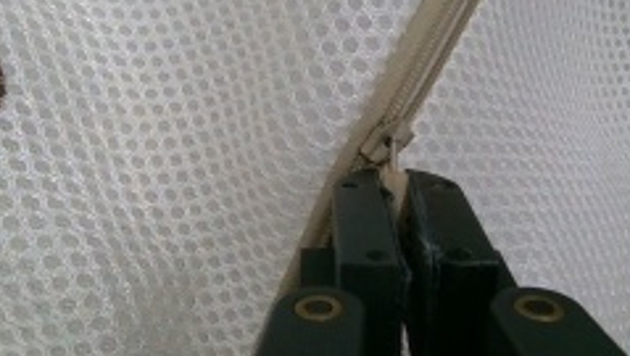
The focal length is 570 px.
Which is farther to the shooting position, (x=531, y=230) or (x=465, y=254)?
(x=531, y=230)

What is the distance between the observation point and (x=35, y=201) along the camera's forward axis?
11.2 centimetres

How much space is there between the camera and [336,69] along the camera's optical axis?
0.358ft

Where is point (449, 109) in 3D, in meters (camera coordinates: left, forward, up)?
(-0.030, 0.126, 0.015)

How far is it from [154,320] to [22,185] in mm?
37

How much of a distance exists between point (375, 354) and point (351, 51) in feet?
0.185

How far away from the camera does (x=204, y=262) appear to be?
0.110 meters

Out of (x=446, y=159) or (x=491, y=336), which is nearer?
(x=491, y=336)

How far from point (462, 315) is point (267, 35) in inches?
2.74

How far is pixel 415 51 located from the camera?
0.114 metres

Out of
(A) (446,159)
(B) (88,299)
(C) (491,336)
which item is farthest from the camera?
(A) (446,159)

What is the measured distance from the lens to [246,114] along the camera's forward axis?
117mm

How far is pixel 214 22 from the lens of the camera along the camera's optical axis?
0.402ft

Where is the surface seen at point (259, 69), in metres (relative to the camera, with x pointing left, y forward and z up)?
(0.011, 0.117, 0.022)

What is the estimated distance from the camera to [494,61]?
138 mm

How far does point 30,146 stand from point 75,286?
34 millimetres

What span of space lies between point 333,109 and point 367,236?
0.108 feet

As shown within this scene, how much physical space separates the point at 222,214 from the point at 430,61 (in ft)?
0.171

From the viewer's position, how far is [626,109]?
16.9 cm

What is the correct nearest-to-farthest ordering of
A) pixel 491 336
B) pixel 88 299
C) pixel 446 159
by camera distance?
1. pixel 491 336
2. pixel 88 299
3. pixel 446 159

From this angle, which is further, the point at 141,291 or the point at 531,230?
the point at 531,230

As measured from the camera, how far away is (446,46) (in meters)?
0.122

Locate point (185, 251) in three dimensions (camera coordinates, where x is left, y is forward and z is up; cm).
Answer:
(2.4, 10.9, -1.4)
